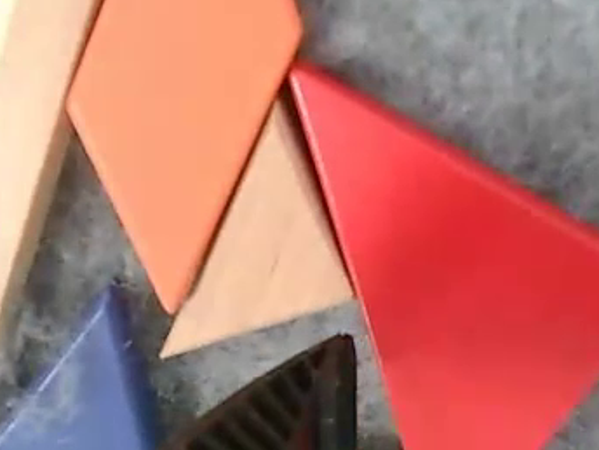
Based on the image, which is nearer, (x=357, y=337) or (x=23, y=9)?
(x=23, y=9)

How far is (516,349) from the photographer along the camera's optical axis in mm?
121

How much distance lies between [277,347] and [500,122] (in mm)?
54

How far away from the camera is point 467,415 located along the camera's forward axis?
127 millimetres

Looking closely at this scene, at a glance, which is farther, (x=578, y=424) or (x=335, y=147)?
(x=578, y=424)

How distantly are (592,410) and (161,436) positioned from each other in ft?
0.26

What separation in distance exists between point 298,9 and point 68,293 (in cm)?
6.2

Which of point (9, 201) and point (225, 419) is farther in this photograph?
point (9, 201)

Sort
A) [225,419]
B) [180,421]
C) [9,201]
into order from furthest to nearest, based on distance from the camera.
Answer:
[180,421] > [9,201] > [225,419]

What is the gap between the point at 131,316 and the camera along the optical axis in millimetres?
138

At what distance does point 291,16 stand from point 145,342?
64mm

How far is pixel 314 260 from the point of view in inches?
4.90

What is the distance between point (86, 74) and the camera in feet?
0.38

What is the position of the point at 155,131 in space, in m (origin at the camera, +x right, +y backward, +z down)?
(-0.021, -0.117, -0.013)

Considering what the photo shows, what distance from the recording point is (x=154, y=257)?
12.5cm

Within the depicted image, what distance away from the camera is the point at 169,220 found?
0.12 metres

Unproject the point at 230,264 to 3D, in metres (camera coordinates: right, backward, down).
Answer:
(-0.011, -0.126, 0.006)

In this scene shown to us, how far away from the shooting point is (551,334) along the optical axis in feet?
0.39

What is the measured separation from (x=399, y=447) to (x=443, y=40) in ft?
0.24

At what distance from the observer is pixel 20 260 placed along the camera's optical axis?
0.13 m

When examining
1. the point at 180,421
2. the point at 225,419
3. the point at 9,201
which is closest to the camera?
the point at 225,419

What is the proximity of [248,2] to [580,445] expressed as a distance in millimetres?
96

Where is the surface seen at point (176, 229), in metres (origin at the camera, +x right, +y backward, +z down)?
(-0.018, -0.123, 0.001)
